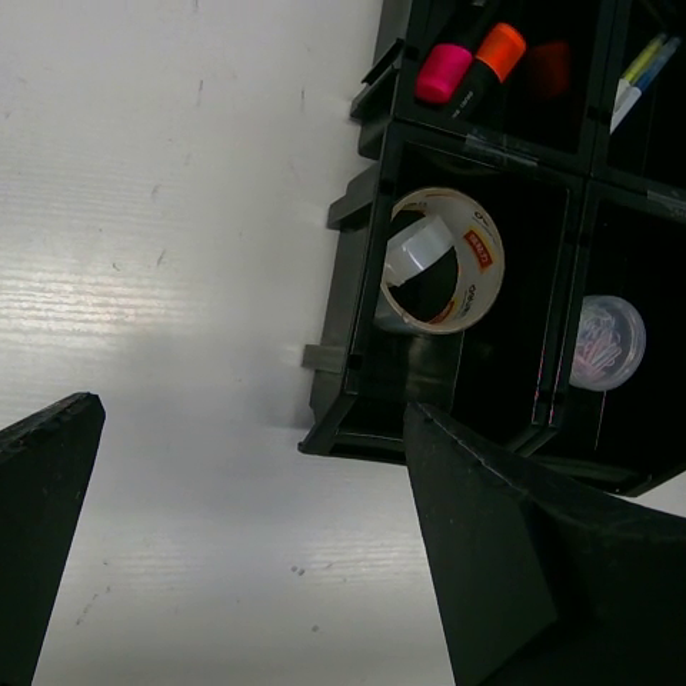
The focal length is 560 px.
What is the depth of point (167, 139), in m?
0.333
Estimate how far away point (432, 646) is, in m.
0.377
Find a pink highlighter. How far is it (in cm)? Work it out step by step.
Pixel: (450, 57)
Opposite edges: (437, 37), (474, 57)
Size in pixels = √((474 − 437)² + (57 − 37)²) = 42 px
Physical size ≈ 2.7 cm
Depth = focal length × physical size ÷ size in pixels = 560 × 2.7 ÷ 42 = 36.0 cm
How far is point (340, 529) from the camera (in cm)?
36.1
